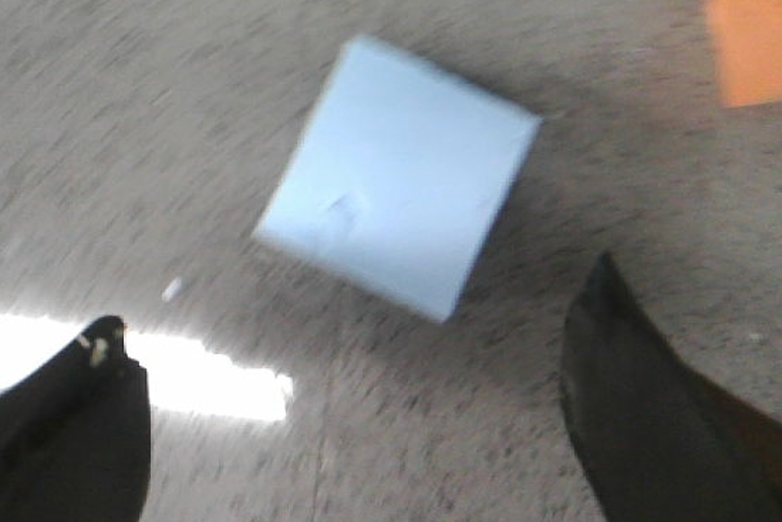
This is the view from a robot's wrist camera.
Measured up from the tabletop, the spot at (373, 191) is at 58 mm.
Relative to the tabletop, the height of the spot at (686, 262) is 0 mm.
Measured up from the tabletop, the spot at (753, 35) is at 23 mm.
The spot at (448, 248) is 59 mm above the tabletop.
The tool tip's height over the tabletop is 136 mm.
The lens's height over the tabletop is 255 mm.
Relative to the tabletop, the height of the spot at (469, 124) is 58 mm.
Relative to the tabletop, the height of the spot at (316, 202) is 58 mm.
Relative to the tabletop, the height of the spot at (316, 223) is 58 mm.
